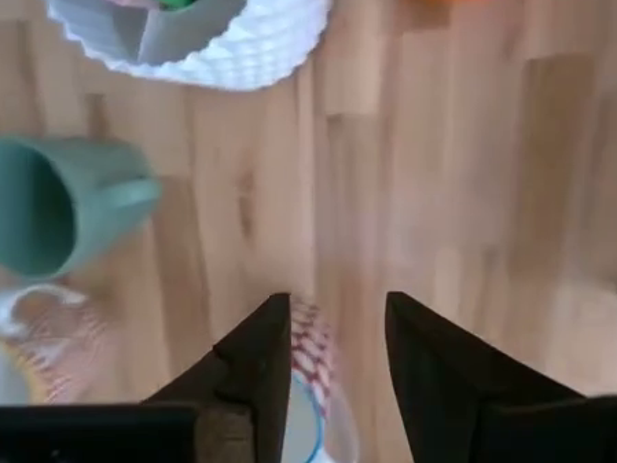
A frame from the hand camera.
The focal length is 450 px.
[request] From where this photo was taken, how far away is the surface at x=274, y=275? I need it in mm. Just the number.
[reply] 343
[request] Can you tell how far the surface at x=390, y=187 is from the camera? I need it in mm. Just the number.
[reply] 307
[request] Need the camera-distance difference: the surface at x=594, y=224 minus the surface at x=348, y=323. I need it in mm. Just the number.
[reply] -54
